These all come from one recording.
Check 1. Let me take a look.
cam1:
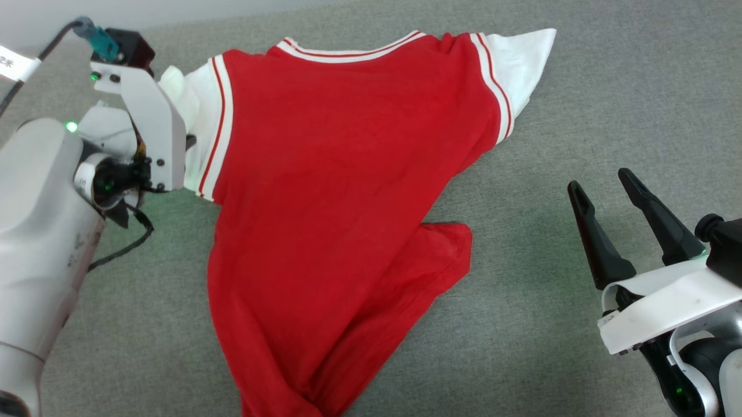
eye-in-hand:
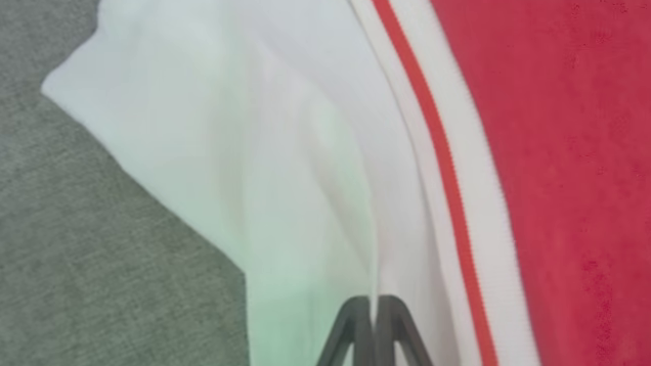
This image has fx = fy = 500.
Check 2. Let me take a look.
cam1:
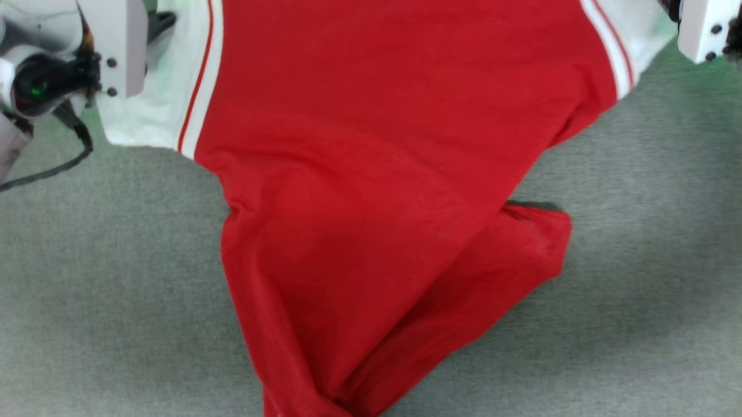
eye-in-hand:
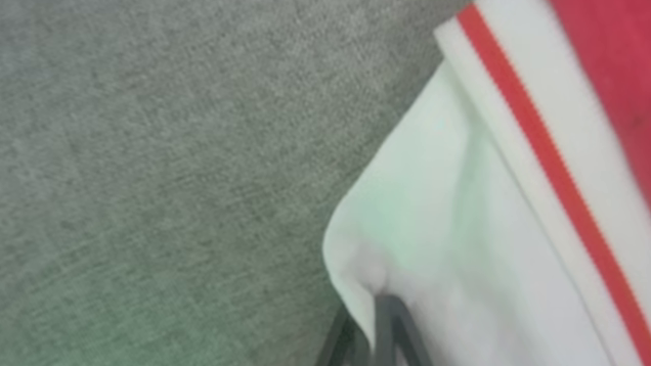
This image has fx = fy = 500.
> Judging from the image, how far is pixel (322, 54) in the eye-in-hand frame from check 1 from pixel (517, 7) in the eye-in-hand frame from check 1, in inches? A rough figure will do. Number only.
2
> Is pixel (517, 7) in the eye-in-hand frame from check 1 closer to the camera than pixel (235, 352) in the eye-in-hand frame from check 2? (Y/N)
N.
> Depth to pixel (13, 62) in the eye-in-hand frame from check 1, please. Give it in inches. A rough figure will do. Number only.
6
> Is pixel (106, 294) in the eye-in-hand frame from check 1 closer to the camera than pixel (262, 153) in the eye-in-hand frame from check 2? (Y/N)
N.
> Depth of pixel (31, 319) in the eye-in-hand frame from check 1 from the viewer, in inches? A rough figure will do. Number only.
5
